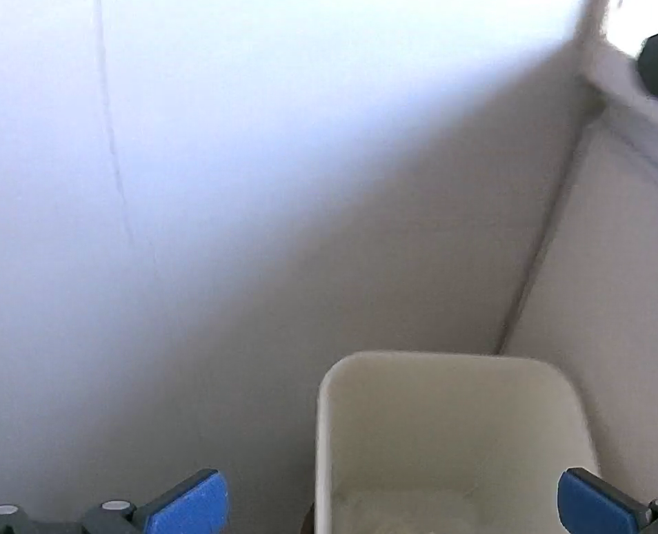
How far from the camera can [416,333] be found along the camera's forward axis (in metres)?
0.469

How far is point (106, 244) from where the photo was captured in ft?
1.089

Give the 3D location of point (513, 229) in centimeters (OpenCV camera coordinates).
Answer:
(15.4, -3.5, 41.0)

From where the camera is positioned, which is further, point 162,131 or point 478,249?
point 478,249

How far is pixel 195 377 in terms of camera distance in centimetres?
43.3

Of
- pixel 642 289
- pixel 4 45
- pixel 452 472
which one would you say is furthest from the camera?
pixel 452 472

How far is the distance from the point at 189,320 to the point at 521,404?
0.293 m

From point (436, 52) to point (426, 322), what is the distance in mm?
255

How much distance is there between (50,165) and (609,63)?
358 mm

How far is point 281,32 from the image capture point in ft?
0.879

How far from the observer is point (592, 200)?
36.1cm

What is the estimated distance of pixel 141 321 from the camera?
38.2 cm

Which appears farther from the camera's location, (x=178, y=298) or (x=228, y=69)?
(x=178, y=298)

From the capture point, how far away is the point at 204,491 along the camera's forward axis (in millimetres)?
105

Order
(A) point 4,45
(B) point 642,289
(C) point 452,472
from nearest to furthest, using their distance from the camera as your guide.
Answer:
1. (A) point 4,45
2. (B) point 642,289
3. (C) point 452,472

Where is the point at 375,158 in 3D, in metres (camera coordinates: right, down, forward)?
(0.030, -0.074, 0.339)

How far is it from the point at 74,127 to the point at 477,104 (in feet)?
0.845

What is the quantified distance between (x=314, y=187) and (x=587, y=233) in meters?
0.219

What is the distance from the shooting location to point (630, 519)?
77 mm

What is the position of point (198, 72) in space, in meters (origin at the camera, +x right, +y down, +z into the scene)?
(-0.077, -0.115, 0.274)

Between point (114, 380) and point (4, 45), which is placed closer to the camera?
point (4, 45)

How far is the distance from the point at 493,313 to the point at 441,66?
269mm

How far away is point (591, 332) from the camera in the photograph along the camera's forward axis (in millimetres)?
377
